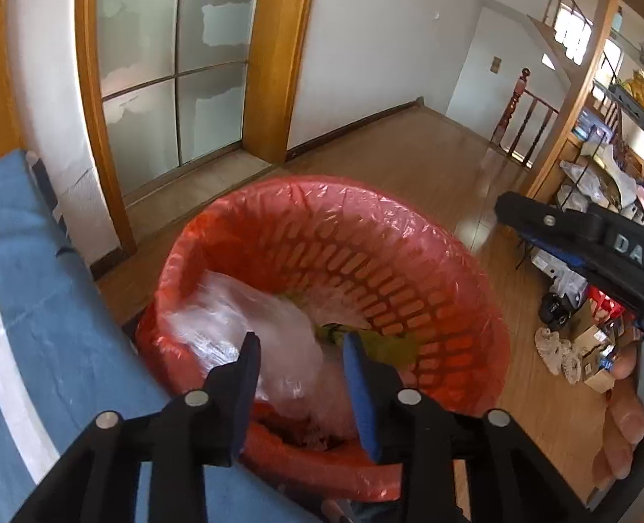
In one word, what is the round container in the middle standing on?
Floor
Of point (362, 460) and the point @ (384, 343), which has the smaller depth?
point (362, 460)
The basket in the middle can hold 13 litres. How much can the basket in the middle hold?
The basket can hold 13 litres.
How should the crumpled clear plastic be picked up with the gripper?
Pinch it gently between the jaws and lift slowly so it doesn't tear or snag on the liner.
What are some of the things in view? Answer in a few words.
Lined basket, black gripper, glass-paned door, wooden railing, cluttered shelves
